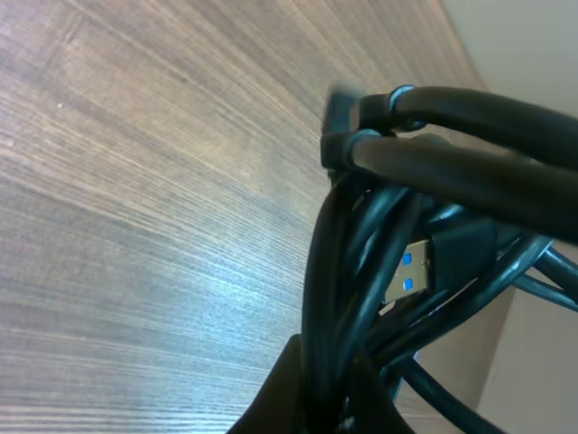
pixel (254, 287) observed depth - 352mm.
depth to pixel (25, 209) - 236mm.
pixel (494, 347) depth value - 799mm.
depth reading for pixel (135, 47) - 258mm.
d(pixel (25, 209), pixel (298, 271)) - 224mm.
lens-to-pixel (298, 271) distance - 384mm.
